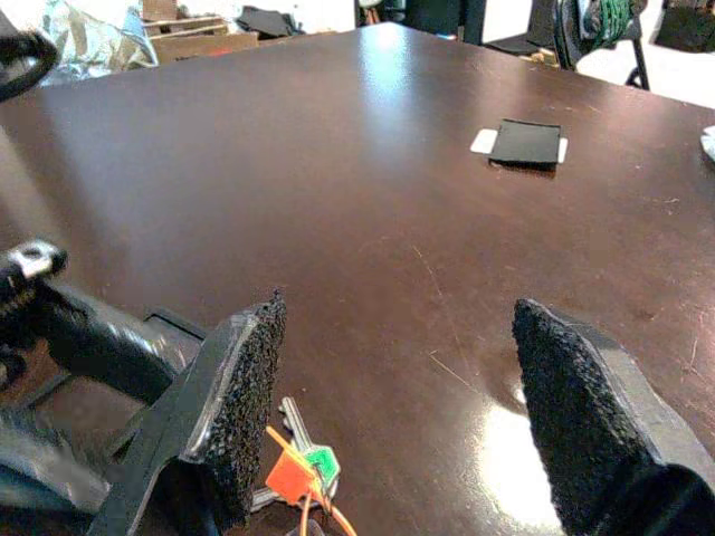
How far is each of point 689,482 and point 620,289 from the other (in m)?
0.225

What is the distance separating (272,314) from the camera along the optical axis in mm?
105

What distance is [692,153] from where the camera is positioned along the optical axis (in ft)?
1.354

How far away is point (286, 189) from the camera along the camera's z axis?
386mm

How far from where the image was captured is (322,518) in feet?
0.531

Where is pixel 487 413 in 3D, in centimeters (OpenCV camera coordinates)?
(5.6, 6.4, 19.3)

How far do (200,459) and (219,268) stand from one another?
0.239m

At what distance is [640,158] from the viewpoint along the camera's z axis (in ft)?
1.351

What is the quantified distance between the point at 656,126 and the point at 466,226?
293 millimetres

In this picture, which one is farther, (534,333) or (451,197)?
(451,197)

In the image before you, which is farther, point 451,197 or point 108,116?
point 108,116

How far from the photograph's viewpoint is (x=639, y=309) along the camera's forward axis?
245 mm

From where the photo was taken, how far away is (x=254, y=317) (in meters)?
0.096

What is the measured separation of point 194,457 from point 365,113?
0.501 meters

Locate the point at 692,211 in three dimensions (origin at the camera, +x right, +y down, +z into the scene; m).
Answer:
(0.249, -0.038, 0.334)

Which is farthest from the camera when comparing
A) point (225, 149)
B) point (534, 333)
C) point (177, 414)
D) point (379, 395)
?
point (225, 149)

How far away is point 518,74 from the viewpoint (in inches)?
25.23

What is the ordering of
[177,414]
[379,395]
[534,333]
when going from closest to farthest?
[177,414], [534,333], [379,395]

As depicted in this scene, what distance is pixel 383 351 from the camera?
0.741 feet

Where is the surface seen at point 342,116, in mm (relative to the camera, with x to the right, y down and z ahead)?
(-16, -169, 522)

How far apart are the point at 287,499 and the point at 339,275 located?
14.4 centimetres

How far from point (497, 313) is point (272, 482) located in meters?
0.145

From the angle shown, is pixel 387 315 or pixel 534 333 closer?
pixel 534 333
